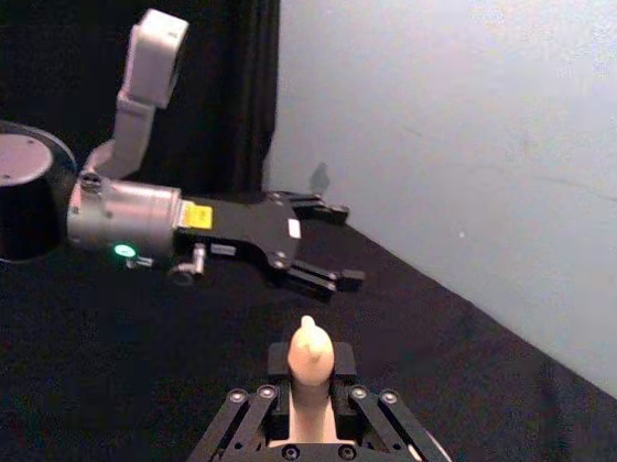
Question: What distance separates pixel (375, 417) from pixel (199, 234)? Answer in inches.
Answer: The distance separating pixel (375, 417) and pixel (199, 234) is roughly 9.0 inches.

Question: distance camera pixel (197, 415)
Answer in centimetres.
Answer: The range from the camera to pixel (197, 415) is 33.4 centimetres.

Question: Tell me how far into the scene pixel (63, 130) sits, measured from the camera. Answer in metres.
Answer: The distance between the lens and pixel (63, 130) is 0.774 metres.

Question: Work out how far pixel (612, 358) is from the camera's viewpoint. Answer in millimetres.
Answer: From the viewpoint of this photo, pixel (612, 358) is 429 millimetres away.

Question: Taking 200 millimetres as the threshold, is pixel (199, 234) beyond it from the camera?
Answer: Yes.

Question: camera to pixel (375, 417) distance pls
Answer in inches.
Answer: The distance between the lens and pixel (375, 417) is 4.9 inches.

